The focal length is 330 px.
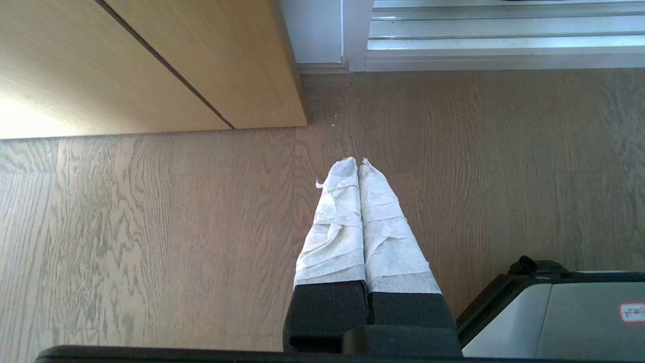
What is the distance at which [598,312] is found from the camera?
38.8 cm

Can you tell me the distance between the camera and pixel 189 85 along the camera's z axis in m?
0.486

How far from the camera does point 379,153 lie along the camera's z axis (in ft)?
2.251

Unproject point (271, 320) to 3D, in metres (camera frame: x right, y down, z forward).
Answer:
(-0.103, 0.271, 0.660)

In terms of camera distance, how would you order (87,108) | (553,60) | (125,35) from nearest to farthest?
(125,35) < (87,108) < (553,60)

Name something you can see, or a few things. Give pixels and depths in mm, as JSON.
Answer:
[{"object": "tan door", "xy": [176, 61], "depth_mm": 415}, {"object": "wood floor", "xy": [151, 226], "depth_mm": 689}]

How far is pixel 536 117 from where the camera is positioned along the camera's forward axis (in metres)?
0.678

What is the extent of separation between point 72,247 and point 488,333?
0.800 m

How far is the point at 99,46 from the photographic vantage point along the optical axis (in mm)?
377

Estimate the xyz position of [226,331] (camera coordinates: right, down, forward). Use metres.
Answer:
(-0.196, 0.295, 0.663)

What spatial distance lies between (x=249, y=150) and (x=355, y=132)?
0.749 ft

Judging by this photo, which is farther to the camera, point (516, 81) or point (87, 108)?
point (516, 81)

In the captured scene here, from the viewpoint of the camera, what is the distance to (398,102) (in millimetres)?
697

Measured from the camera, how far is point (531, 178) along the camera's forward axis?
66.3 centimetres

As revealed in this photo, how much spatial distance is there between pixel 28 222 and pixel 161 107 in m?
0.447

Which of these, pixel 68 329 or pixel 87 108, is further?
pixel 68 329

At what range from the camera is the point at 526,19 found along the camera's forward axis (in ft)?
2.061

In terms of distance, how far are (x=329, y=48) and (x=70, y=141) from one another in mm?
598
